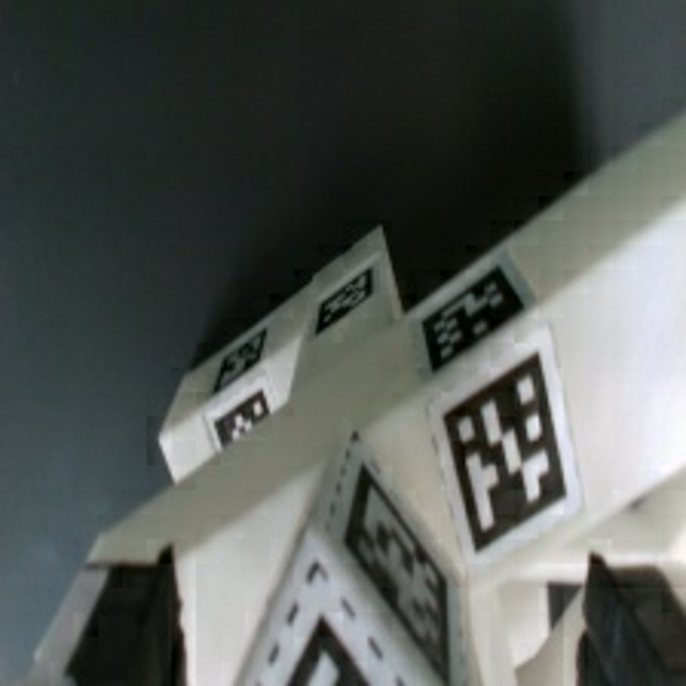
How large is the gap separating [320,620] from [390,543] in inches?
0.72

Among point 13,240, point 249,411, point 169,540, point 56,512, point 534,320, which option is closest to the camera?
point 534,320

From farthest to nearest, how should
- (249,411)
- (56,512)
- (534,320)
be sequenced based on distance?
(56,512), (249,411), (534,320)

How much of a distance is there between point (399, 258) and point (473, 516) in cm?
10.1

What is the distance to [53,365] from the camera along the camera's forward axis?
20.8 centimetres

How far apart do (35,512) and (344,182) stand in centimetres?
16.5

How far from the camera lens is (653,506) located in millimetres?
113

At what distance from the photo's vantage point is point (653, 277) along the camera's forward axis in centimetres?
9.2

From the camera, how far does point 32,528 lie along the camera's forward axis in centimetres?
22.3

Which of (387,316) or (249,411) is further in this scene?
(249,411)

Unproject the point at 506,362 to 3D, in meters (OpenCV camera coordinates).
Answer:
(0.031, 0.003, 0.096)

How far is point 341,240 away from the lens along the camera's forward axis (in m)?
0.19

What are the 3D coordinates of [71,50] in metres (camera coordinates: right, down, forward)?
(-0.105, -0.061, 0.184)

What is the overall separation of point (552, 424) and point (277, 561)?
2.35 inches

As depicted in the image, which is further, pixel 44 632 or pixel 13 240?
pixel 44 632

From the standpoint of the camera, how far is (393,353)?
11.5 cm

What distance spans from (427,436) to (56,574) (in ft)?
0.67

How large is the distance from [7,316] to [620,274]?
22.5 cm

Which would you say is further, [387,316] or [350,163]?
[350,163]

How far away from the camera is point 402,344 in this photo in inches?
4.55

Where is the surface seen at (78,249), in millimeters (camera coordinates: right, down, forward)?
(-110, -20, 198)

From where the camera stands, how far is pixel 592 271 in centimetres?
9.3

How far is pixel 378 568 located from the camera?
75 millimetres
